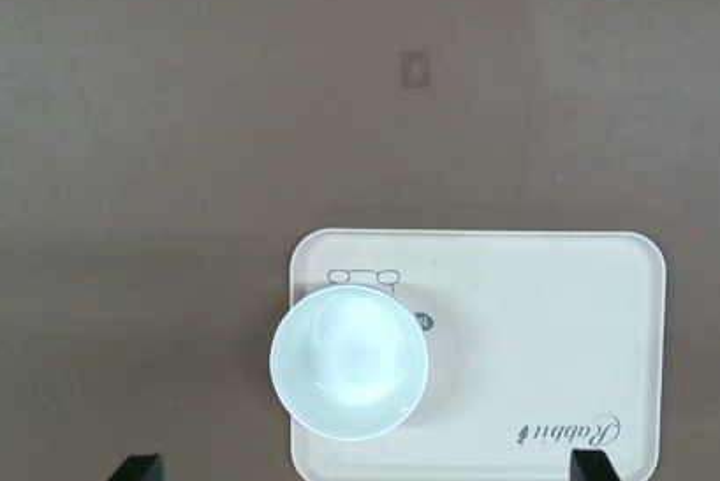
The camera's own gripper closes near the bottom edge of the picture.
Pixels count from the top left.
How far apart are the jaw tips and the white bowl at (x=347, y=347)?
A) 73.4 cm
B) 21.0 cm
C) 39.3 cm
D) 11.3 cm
C) 39.3 cm
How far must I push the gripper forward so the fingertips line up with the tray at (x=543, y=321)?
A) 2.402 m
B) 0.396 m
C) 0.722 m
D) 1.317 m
B) 0.396 m
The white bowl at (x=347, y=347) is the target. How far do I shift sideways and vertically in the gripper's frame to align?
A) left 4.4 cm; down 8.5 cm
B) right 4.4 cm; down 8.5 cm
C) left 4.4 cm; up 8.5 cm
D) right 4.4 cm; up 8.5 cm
A) left 4.4 cm; down 8.5 cm
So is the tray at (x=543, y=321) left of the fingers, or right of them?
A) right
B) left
A) right
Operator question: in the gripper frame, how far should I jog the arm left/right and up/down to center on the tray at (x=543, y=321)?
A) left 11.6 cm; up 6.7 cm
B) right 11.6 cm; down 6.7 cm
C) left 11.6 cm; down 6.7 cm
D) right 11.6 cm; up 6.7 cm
B) right 11.6 cm; down 6.7 cm
